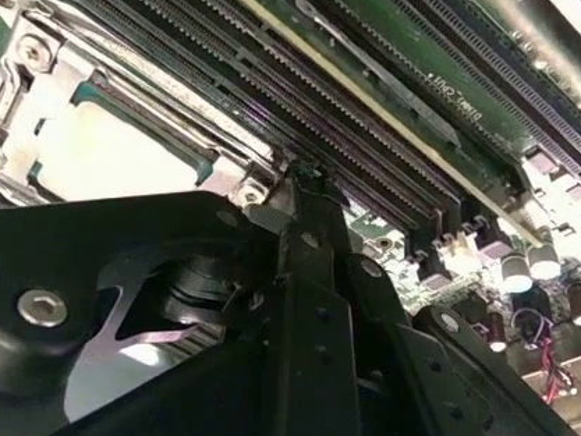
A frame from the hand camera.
Which one is more distant from the lens: the cpu @ column 124, row 153 or point column 112, row 206?
the cpu @ column 124, row 153
Which one is more distant from the lens: point column 29, row 378 or point column 6, row 77?
point column 6, row 77
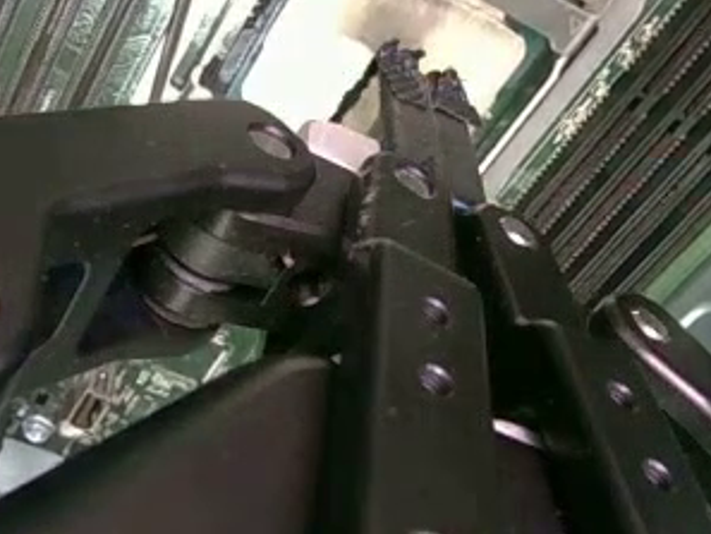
Which one is more distant from the lens: point column 408, row 156 or point column 506, row 10?
point column 506, row 10
Which one is more distant from the lens: point column 532, row 286 or point column 41, row 101?
point column 41, row 101
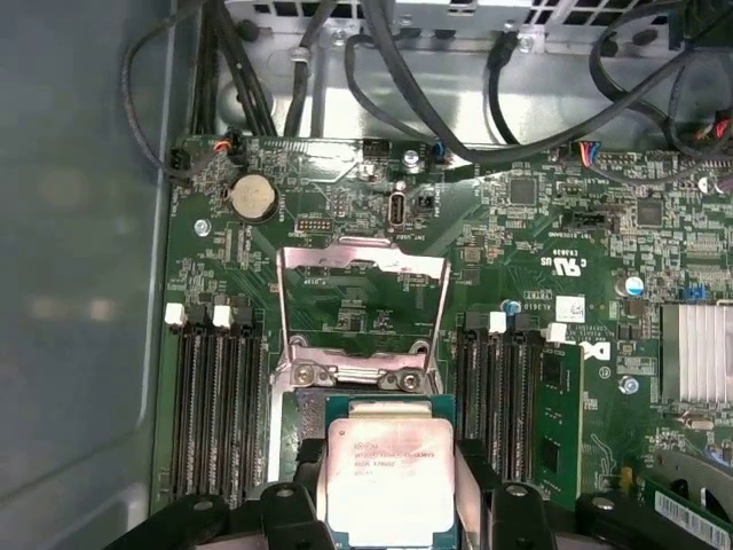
Which one is more distant from the lens: point column 86, row 181 or point column 593, row 309?
point column 593, row 309
Which one is more distant from the lens: point column 472, row 151 or point column 616, row 57?
point column 616, row 57
